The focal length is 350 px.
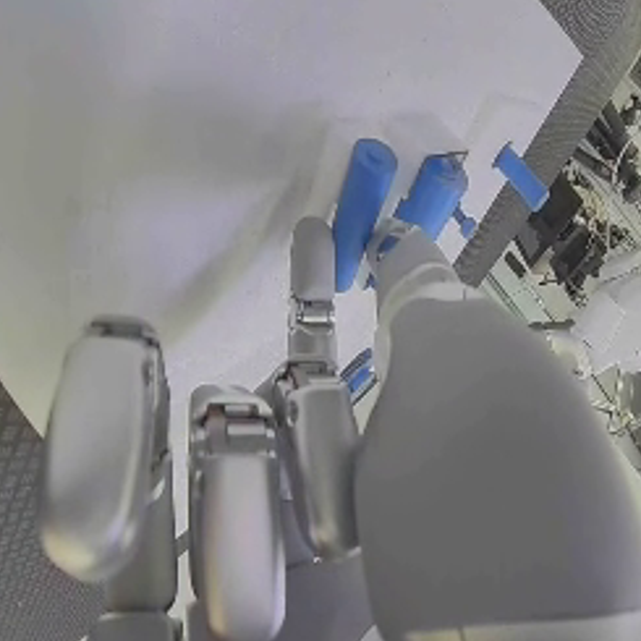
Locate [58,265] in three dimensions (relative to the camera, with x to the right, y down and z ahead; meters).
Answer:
(-0.064, -0.011, 0.074)

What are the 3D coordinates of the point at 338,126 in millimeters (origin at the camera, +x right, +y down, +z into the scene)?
(5, -52, 111)

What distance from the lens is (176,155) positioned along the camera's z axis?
81mm

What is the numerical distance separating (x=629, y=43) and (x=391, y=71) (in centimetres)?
48.0

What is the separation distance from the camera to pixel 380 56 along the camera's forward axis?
0.330 ft

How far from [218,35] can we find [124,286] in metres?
0.06

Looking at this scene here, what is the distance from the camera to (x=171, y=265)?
0.336 ft

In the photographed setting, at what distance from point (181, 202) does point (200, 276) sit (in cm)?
2.7

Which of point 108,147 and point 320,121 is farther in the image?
point 320,121

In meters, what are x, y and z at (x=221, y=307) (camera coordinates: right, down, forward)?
(-0.038, -0.004, 0.134)

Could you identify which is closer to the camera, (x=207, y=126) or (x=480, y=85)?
(x=207, y=126)

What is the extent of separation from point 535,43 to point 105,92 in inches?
8.30

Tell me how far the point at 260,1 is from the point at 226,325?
0.10 m

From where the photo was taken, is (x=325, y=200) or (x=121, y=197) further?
(x=325, y=200)

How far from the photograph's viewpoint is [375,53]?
0.324ft

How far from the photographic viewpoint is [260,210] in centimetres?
11.4

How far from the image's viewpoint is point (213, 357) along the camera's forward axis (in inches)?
6.04

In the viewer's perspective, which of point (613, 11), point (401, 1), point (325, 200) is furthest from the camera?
point (613, 11)

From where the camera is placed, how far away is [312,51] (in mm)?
85

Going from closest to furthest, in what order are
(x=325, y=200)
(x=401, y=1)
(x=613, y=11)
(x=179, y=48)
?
(x=179, y=48)
(x=401, y=1)
(x=325, y=200)
(x=613, y=11)

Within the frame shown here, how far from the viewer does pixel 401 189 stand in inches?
5.38

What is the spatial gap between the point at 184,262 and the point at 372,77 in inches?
3.01

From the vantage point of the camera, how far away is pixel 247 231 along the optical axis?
0.12 metres
